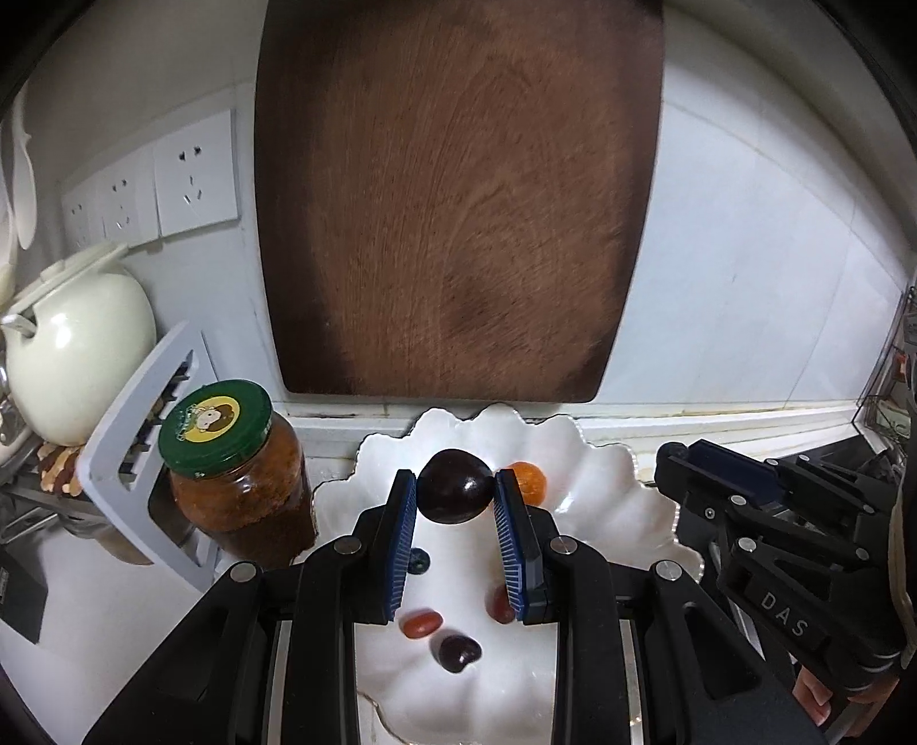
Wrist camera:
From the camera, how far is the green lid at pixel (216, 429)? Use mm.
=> In camera coordinates, the green lid at pixel (216, 429) has a depth of 172 mm.
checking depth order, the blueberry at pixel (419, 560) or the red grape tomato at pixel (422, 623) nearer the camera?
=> Out of the blueberry at pixel (419, 560) and the red grape tomato at pixel (422, 623), closest to the camera is the red grape tomato.
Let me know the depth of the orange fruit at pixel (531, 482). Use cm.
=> In camera coordinates, the orange fruit at pixel (531, 482) has a depth of 28.4 cm.
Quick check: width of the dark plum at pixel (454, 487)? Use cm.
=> Measured across, the dark plum at pixel (454, 487) comes to 2.7 cm.
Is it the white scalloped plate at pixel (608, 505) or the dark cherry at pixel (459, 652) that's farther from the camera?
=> Of the white scalloped plate at pixel (608, 505) and the dark cherry at pixel (459, 652), the one farther from the camera is the white scalloped plate.
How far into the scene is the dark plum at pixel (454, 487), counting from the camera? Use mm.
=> Looking through the camera, the dark plum at pixel (454, 487) is about 118 mm away.
